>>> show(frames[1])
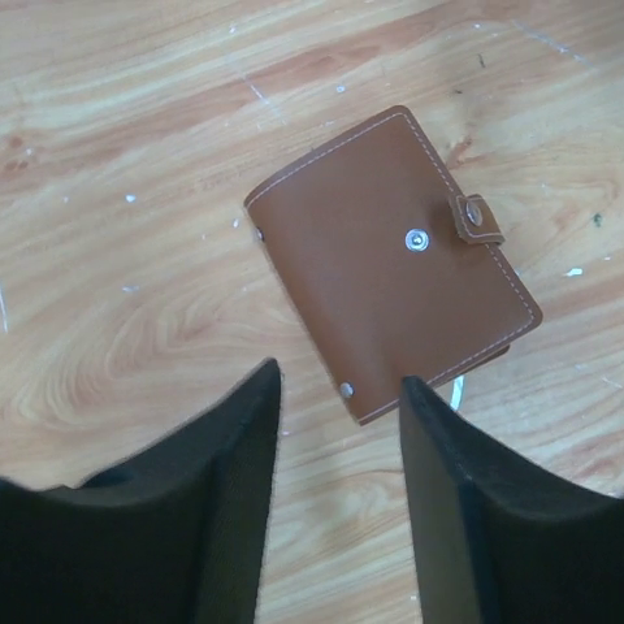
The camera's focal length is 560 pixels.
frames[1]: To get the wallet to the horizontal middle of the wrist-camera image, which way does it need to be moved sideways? Left.
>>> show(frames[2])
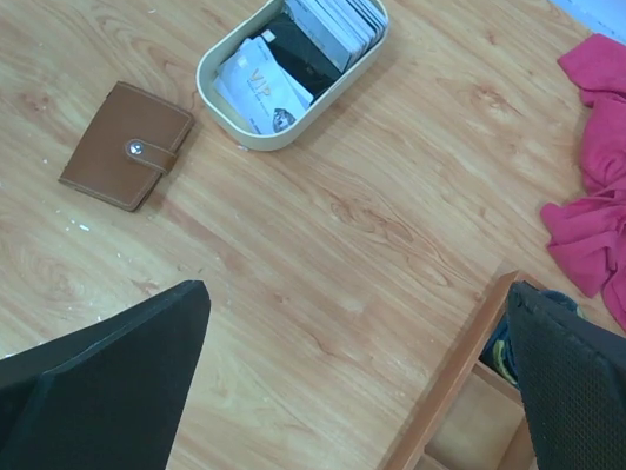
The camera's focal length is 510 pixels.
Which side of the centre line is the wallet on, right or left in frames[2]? Left.
